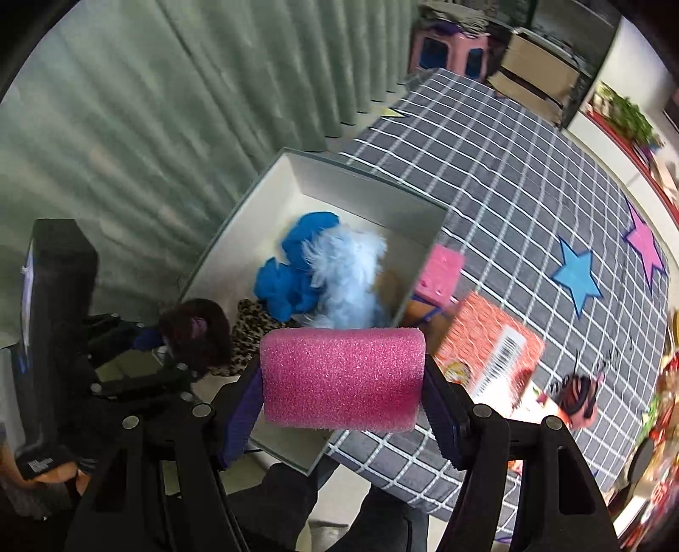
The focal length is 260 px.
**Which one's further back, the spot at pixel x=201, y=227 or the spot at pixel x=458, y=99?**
spot at pixel x=201, y=227

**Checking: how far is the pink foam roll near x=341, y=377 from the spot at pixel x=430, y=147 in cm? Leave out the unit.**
41.4

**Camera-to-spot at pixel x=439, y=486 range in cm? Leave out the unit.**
24.2

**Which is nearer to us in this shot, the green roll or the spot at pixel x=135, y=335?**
green roll not found

